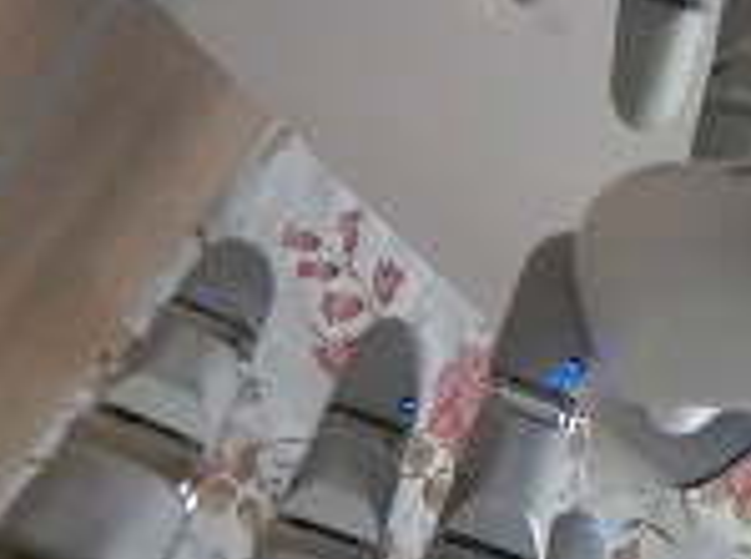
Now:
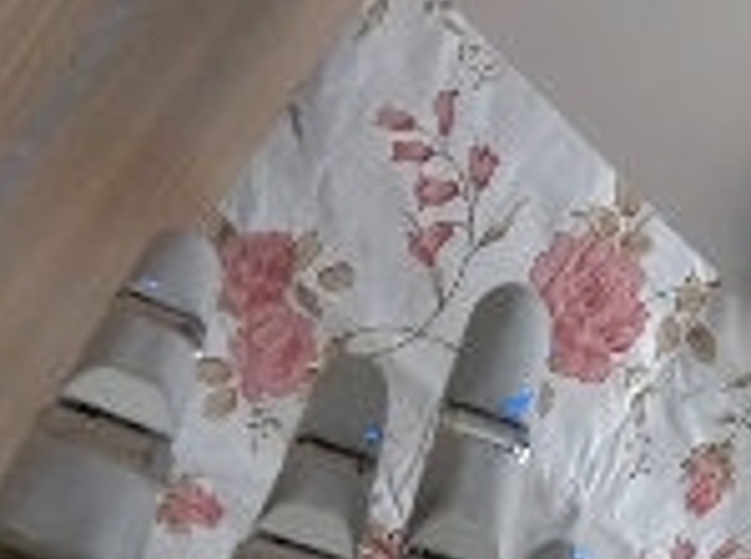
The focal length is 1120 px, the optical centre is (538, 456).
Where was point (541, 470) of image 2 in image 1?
out of view
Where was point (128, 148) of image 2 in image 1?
[18, 282]
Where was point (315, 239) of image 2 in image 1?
hidden
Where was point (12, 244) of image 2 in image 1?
out of view
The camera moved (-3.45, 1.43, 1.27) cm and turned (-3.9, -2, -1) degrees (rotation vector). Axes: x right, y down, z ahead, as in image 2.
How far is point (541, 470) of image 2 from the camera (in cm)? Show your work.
Match in image 1: out of view, so can't triangulate
Estimated depth ≈ 72.0 cm
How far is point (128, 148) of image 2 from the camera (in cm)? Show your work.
Match in image 1: (18, 282)
Lens distortion: small, but non-square pixels can throw off triangulation
Estimated depth ≈ 48.7 cm
